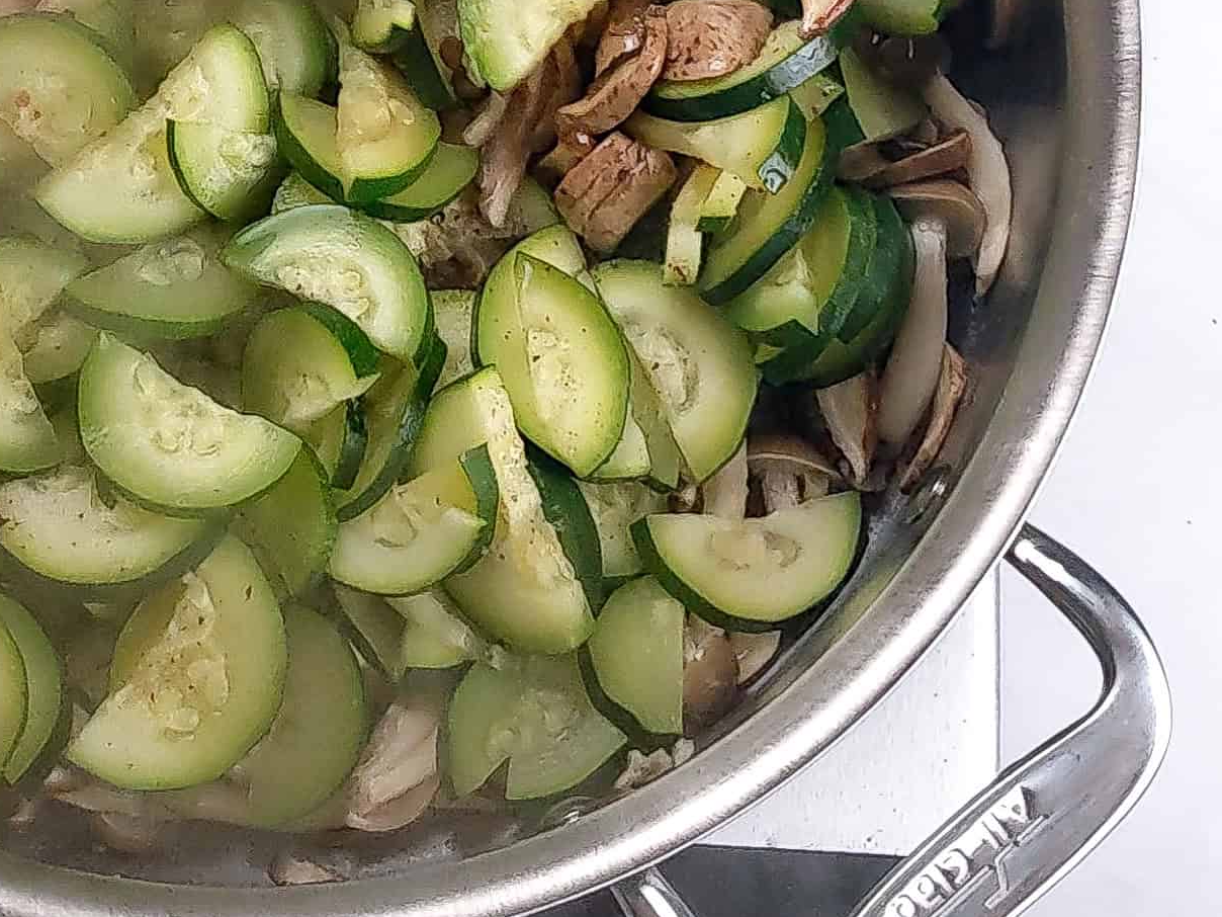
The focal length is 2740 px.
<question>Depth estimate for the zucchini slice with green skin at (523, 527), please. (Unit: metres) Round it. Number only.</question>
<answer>0.50</answer>
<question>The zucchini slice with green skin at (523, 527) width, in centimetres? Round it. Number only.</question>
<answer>2</answer>
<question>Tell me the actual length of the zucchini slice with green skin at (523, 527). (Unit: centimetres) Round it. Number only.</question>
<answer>5</answer>
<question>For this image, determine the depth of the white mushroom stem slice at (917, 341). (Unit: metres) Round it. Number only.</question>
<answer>0.53</answer>
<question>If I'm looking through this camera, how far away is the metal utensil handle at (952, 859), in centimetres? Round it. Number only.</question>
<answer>51</answer>
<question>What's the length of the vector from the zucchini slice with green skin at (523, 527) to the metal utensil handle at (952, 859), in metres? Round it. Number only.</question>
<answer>0.10</answer>
